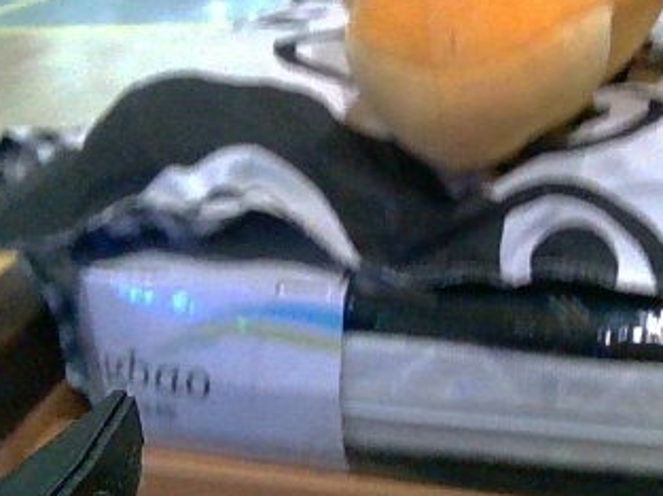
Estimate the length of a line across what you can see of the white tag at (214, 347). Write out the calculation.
Real span ≈ 8.0 cm
Edge pixels: (208, 451), (220, 262)
Span in pixels = √((220 − 208)² + (451 − 262)²) = 189 px
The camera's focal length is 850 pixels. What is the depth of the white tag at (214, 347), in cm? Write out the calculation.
Depth = focal length × real span ÷ span in pixels = 850 × 8.0 ÷ 189 = 36.0 cm
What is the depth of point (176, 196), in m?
0.325
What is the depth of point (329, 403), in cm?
32.3
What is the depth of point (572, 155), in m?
0.326
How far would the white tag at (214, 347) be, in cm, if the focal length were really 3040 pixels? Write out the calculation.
Depth = focal length × real span ÷ span in pixels = 3040 × 8.0 ÷ 189 = 128.7 cm
